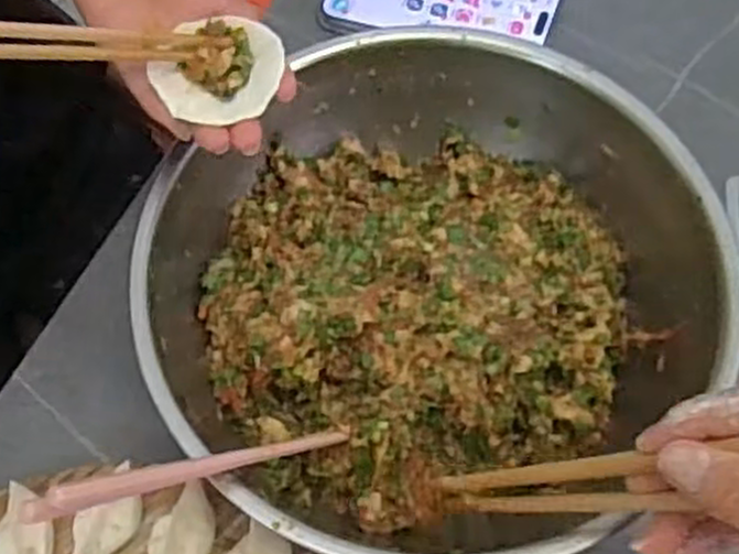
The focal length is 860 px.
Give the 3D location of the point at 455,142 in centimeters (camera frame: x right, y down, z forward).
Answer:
(4.7, -7.6, 49.4)

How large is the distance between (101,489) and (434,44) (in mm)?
296

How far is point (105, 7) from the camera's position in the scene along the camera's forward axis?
40.2cm

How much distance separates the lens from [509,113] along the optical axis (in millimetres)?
487

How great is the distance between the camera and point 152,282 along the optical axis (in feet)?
1.338

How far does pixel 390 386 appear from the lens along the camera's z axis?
42.1 centimetres

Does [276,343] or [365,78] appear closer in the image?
[276,343]

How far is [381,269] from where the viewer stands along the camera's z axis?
43.7 cm

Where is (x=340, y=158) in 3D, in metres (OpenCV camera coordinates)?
(-0.017, -0.068, 0.495)

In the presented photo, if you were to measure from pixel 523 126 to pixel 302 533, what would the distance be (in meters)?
0.257

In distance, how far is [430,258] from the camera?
0.440 m

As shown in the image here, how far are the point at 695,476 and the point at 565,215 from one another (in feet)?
0.619

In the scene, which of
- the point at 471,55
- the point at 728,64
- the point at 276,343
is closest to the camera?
the point at 276,343

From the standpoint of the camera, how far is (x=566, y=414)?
42.3 cm

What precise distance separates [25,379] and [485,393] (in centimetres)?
25.4

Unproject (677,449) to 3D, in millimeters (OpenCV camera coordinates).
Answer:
(100, 57, 299)

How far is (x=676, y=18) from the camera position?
59.1cm

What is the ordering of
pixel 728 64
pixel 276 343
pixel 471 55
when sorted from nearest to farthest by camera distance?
pixel 276 343, pixel 471 55, pixel 728 64

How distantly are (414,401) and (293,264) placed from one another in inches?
3.58

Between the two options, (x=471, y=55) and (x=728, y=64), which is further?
(x=728, y=64)

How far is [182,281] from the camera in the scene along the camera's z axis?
43.8 centimetres

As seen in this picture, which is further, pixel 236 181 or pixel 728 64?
pixel 728 64

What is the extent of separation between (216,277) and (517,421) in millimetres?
168
